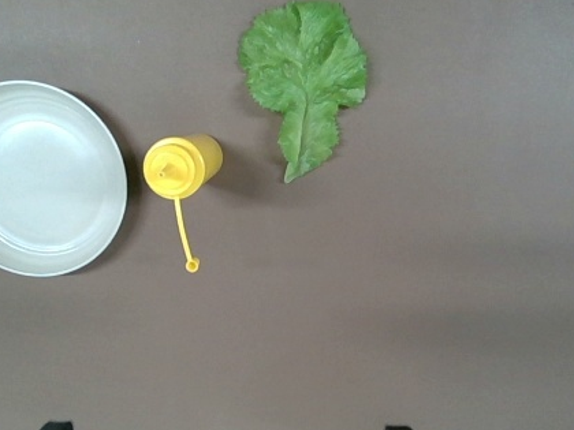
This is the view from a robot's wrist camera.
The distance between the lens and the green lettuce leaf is 499 mm.
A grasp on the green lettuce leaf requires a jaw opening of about 106 mm.
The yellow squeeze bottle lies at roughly 390 mm from the camera.
